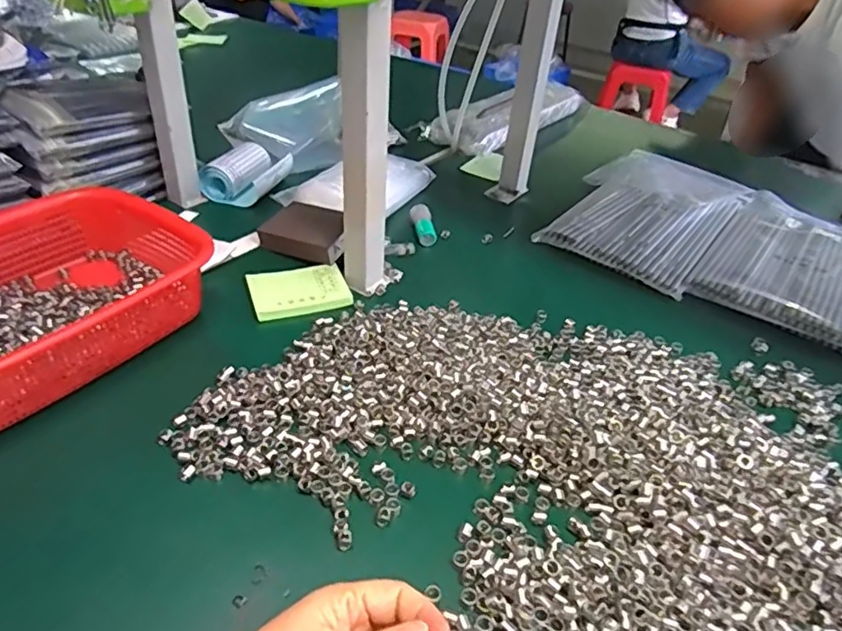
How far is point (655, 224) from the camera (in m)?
0.788
